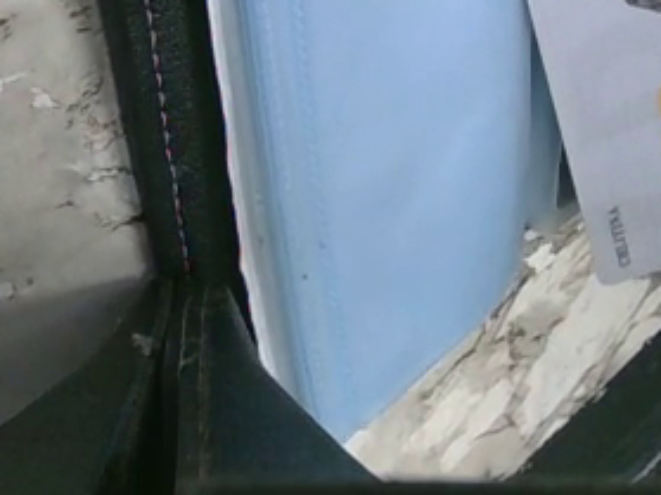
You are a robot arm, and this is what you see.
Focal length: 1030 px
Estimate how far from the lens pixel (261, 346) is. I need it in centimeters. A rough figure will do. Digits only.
16
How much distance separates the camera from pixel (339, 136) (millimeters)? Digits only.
146
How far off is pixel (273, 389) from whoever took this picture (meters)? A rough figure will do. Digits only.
0.10
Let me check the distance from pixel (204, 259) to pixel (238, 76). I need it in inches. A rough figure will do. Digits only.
1
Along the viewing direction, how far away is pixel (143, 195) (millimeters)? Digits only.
136
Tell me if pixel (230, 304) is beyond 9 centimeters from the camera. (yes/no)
Yes.
